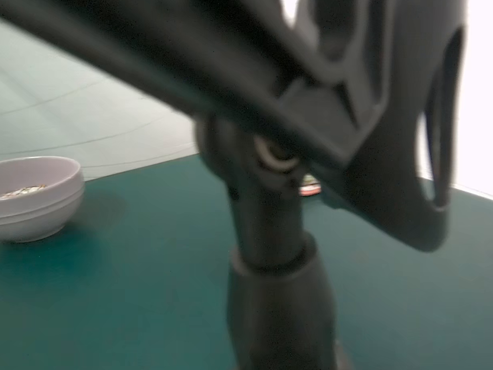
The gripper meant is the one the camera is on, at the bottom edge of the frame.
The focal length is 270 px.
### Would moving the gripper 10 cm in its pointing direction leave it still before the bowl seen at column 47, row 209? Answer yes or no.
yes

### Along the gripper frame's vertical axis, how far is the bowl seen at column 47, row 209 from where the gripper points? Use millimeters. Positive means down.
48

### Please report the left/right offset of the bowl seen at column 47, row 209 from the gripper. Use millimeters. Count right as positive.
-262

